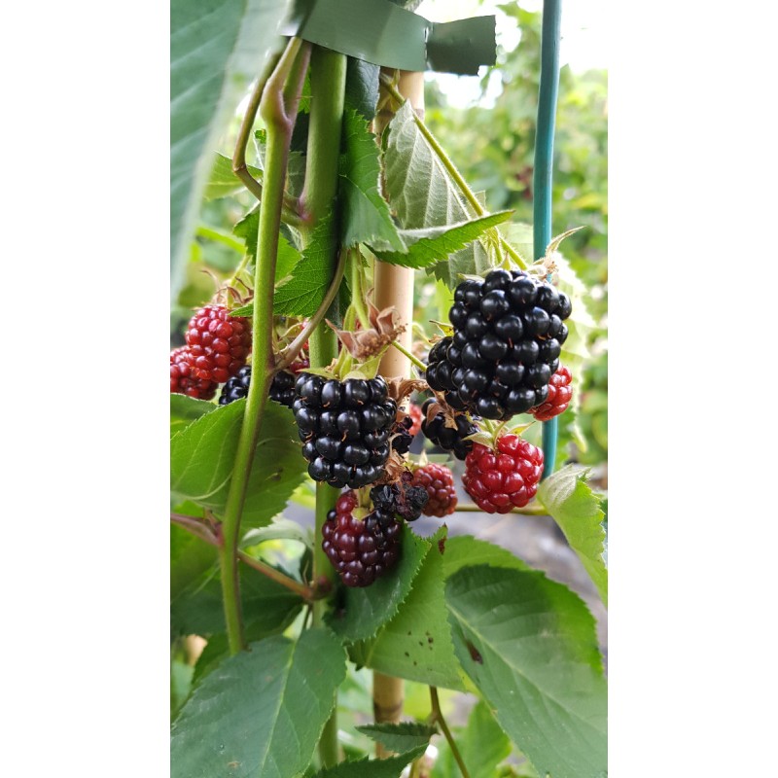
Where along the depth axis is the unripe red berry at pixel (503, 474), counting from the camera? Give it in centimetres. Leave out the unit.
27.3

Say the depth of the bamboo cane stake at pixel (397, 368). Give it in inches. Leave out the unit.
11.0

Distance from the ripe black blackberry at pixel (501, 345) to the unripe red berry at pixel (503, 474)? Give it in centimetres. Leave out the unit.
5.1

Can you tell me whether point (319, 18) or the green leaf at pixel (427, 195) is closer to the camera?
point (319, 18)

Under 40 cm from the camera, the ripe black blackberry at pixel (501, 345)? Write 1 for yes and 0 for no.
1

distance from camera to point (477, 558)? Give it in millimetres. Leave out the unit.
321

